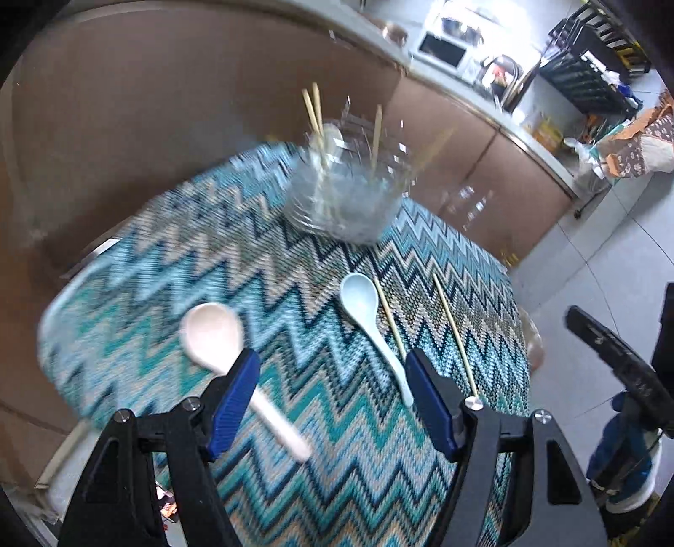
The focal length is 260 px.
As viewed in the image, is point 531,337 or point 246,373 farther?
point 531,337

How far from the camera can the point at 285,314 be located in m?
0.248

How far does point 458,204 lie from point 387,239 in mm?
832

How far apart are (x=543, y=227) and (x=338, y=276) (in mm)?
1105

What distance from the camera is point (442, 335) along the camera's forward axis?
0.304 metres

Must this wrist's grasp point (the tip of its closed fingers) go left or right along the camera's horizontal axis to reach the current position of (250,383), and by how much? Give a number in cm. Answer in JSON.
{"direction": "left", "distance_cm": 3.6}

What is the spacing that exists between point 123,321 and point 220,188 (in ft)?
0.755

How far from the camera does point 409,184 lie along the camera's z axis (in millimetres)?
291

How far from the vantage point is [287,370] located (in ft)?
0.697

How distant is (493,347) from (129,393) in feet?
1.429

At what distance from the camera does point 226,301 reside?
23.2 cm

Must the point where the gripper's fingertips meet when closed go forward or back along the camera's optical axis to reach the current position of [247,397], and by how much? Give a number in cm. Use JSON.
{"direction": "back", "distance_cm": 3.5}

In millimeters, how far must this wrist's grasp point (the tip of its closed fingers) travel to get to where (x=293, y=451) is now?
106

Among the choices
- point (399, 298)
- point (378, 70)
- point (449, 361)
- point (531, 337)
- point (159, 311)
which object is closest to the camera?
point (159, 311)

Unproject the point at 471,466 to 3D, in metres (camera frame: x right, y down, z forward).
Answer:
(0.036, 0.048, 0.047)

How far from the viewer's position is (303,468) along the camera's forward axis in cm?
16.4

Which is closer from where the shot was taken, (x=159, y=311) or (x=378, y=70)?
(x=159, y=311)

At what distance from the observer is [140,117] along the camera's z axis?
7.51 inches

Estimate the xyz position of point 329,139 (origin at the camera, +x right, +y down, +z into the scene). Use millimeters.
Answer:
(-5, -170, 272)

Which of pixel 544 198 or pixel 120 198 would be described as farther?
pixel 544 198

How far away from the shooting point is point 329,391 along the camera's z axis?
0.697ft

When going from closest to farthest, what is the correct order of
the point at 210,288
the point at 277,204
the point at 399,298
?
the point at 210,288
the point at 399,298
the point at 277,204

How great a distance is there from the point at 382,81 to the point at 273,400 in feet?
3.191

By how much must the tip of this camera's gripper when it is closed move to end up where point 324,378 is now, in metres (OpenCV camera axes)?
(-0.008, 0.050, 0.089)

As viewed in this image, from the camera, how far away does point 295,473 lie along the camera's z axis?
15.9 centimetres

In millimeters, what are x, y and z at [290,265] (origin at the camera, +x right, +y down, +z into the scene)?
(-49, -20, 289)

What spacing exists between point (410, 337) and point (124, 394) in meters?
0.294
